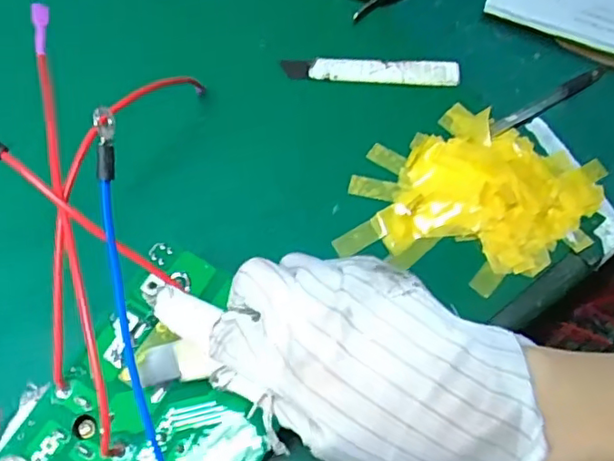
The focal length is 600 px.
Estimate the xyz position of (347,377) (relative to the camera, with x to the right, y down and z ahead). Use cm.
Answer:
(1.6, 5.7, 23.2)

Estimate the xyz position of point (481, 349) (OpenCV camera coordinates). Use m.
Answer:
(0.070, 0.048, 0.246)

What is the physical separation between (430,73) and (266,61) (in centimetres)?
12.8

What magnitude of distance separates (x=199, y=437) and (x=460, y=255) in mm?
217

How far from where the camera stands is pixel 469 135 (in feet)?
1.446

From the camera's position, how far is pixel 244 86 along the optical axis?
45.3 cm

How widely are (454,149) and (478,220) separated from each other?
5.5 centimetres

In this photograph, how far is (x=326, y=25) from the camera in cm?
48.2

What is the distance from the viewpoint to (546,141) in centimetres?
46.8

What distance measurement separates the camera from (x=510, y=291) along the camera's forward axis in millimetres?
409

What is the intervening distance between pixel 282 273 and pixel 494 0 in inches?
14.02

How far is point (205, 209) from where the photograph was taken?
1.334ft

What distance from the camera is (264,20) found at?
470 mm

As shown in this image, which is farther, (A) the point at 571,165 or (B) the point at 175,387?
(A) the point at 571,165

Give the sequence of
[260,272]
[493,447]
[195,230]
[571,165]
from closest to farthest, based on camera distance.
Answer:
[493,447]
[260,272]
[195,230]
[571,165]

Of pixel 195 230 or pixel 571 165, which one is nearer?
pixel 195 230

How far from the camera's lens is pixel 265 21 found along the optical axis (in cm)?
47.0

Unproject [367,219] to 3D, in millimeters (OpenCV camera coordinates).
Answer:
(42, -8, 419)

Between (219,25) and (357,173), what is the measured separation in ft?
0.533

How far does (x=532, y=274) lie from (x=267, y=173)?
19.2 centimetres

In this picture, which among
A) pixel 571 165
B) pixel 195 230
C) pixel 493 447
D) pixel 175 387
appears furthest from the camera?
pixel 571 165

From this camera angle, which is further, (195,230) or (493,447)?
(195,230)

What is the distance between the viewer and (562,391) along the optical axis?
0.807ft
